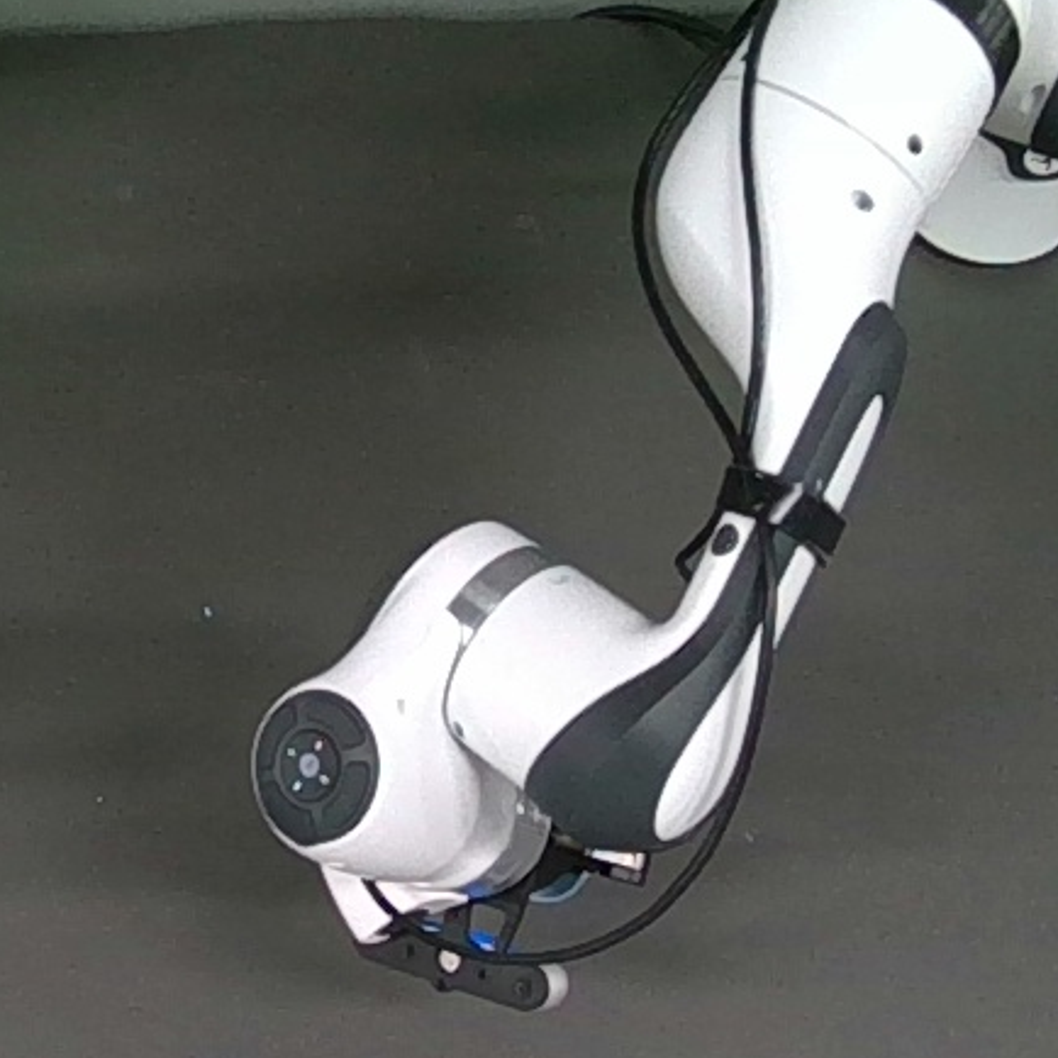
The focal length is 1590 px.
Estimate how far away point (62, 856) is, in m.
1.09
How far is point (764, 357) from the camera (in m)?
0.65
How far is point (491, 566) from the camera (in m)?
0.71
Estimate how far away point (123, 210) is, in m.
1.26
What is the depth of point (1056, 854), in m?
1.06
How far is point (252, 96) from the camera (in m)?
1.30
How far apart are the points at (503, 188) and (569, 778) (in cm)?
74.5
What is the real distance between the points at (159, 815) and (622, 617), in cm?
48.9
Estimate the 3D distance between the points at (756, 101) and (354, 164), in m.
0.67
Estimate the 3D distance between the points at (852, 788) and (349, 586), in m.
0.38
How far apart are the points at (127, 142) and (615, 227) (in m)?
0.40
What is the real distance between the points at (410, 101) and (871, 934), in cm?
75.2
